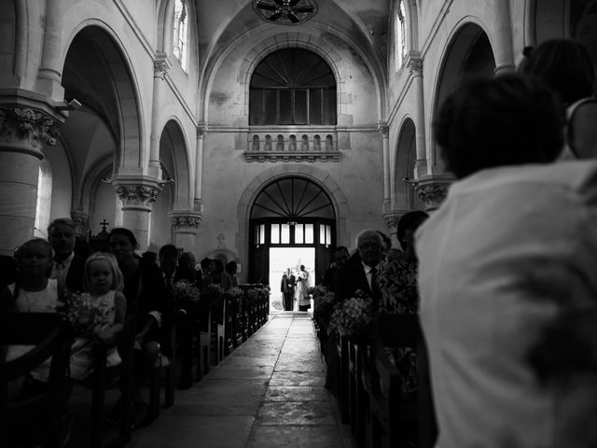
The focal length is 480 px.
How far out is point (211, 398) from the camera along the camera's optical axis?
482cm

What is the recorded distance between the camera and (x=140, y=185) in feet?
36.3

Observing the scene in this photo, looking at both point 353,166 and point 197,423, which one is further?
point 353,166

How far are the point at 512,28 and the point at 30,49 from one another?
6.89 meters

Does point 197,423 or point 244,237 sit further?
point 244,237

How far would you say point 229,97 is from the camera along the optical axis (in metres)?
17.2

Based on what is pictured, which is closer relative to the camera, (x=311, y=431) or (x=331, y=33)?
(x=311, y=431)

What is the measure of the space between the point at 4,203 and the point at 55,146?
37.9 ft

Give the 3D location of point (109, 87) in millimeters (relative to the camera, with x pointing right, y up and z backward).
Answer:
(-4425, 3201, -11133)

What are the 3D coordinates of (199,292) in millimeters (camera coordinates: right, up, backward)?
(-1156, -798, -5531)

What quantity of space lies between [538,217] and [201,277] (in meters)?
6.65

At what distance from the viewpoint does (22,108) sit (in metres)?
6.39

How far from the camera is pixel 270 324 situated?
528 inches

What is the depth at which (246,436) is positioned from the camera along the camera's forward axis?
11.8 feet

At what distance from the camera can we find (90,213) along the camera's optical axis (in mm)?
18688

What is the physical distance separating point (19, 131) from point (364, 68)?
13142mm

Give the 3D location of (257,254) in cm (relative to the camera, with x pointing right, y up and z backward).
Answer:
(-144, -107, -1684)

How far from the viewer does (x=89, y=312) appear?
2.89 metres

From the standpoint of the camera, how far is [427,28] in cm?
1109

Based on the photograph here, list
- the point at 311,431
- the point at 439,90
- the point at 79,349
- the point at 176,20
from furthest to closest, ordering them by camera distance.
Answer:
the point at 176,20 > the point at 439,90 > the point at 311,431 > the point at 79,349

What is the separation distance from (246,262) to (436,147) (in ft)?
26.5

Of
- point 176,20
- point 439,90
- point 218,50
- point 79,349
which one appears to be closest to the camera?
point 79,349

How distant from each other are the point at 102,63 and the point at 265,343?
7026 mm
